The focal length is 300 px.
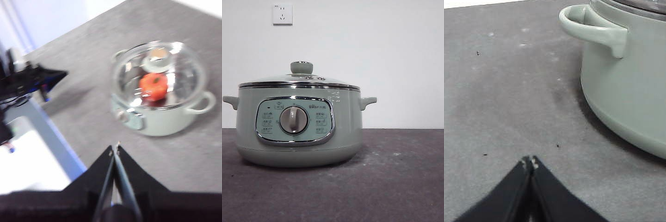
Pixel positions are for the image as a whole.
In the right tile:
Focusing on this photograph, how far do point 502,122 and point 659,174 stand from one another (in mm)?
168

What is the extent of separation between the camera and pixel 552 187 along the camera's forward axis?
101 millimetres

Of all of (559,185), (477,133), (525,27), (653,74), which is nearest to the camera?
(559,185)

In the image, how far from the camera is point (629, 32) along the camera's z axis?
0.246 m

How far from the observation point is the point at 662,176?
0.915 feet

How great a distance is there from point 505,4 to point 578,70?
0.367 meters

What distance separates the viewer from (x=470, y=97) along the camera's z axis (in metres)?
0.385

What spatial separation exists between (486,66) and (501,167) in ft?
0.702

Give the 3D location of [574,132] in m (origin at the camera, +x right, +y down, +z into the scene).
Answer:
(0.021, 0.023, 0.330)

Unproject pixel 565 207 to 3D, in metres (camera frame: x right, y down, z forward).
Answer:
(0.003, 0.027, 0.088)

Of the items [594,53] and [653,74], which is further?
[594,53]

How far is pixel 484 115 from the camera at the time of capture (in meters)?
0.354

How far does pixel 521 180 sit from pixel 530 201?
0.58 inches

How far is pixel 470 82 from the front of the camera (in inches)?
16.45

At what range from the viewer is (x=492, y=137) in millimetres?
322

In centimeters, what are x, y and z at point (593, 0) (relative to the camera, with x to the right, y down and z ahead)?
(3.5, -10.1, 28.4)

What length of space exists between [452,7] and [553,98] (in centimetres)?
46.1

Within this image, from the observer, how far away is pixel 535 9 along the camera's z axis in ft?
2.227

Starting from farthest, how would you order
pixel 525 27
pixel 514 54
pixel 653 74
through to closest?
pixel 525 27 > pixel 514 54 > pixel 653 74

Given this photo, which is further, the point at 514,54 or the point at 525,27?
the point at 525,27

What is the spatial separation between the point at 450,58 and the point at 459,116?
0.166 m

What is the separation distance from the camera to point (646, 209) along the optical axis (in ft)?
0.825

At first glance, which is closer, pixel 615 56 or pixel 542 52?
pixel 615 56
